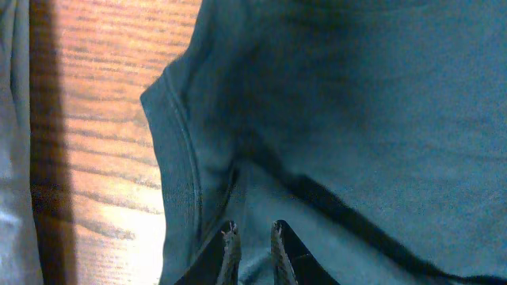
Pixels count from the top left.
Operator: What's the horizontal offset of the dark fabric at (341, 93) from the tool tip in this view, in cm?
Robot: 4.8 centimetres to the right
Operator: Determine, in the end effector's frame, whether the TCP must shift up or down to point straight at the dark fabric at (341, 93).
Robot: Up
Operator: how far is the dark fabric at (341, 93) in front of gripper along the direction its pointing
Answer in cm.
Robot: About 6.8 centimetres
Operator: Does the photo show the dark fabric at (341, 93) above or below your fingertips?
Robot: Above
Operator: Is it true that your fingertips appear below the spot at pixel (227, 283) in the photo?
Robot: No
